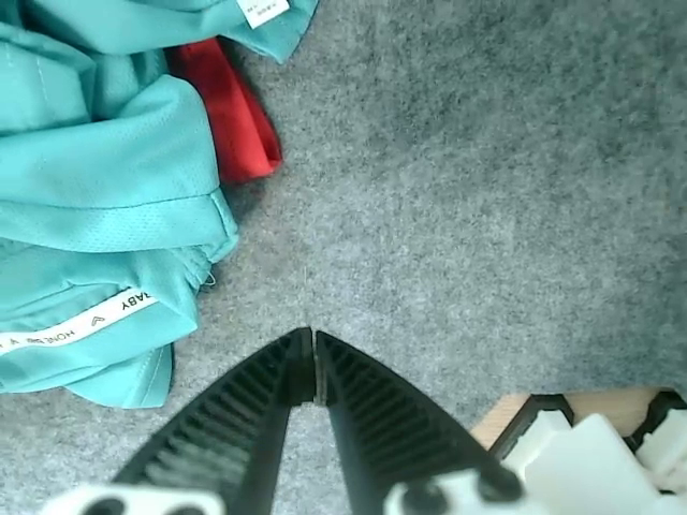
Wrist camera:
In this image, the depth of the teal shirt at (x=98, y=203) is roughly 151mm.
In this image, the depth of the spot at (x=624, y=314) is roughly 201mm.
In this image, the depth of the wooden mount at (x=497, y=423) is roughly 224mm.
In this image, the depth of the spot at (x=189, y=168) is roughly 157mm.
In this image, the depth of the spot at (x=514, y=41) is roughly 171mm.
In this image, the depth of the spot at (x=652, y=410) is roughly 220mm.
